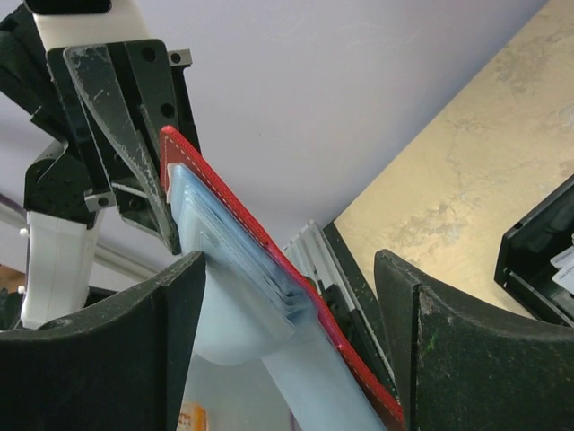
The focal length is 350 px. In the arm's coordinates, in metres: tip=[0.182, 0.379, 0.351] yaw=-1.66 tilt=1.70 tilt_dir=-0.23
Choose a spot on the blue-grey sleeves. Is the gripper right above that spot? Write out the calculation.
Blue-grey sleeves: at (224, 233)
Spot straight below the gripper: (290, 257)
Gap right in the image ~ 0.001 m
Gap up in the image ~ -0.009 m, after correcting for the viewing angle (in raw pixels, the point is above the landing spot)
Image right, in the arm's axes = (cos(yaw), sin(yaw)) = (cos(-1.66), sin(-1.66)) = (-0.089, -0.996)
Image up, in the arm's axes = (-sin(yaw), cos(yaw)) = (0.996, -0.089)
Move = gap right * image right + gap up * image up = 0.001 * (-0.089, -0.996) + (-0.009) * (0.996, -0.089) = (-0.009, 0.000) m
Goal = tip + move = (0.182, 0.379) + (-0.009, 0.000) = (0.173, 0.379) m
Length of the move = sqrt((-0.009)**2 + 0.000**2) = 0.009 m
Lined up (within 0.02 m)? 0.009 < 0.02, so yes
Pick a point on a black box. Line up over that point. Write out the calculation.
Black box: at (537, 260)
Spot straight below the gripper: (290, 257)
Gap right in the image ~ 0.061 m
Gap up in the image ~ 0.151 m
Image right, in the arm's axes = (cos(yaw), sin(yaw)) = (cos(-1.66), sin(-1.66)) = (-0.089, -0.996)
Image up, in the arm's axes = (-sin(yaw), cos(yaw)) = (0.996, -0.089)
Move = gap right * image right + gap up * image up = 0.061 * (-0.089, -0.996) + 0.151 * (0.996, -0.089) = (0.145, -0.074) m
Goal = tip + move = (0.182, 0.379) + (0.145, -0.074) = (0.327, 0.305) m
Length of the move = sqrt(0.145**2 + (-0.074)**2) = 0.163 m
Lined up before the move (within 0.02 m)? 0.163 >= 0.02, so no
